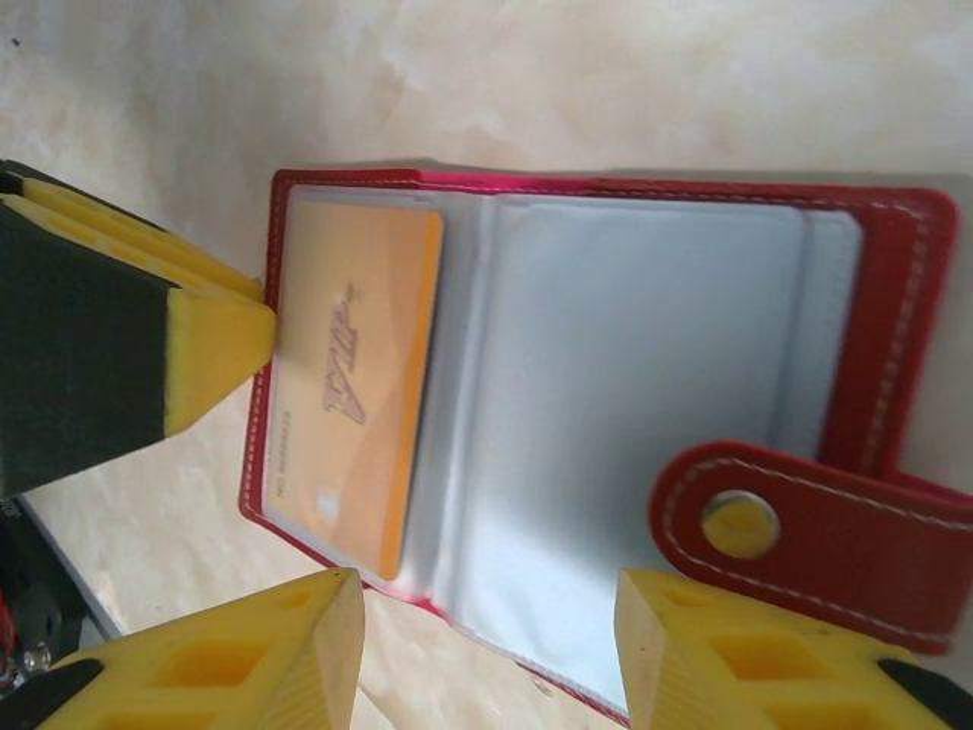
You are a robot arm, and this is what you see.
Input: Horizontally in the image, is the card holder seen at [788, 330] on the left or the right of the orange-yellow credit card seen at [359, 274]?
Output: right
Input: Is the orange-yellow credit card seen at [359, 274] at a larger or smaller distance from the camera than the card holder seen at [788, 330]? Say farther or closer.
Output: farther
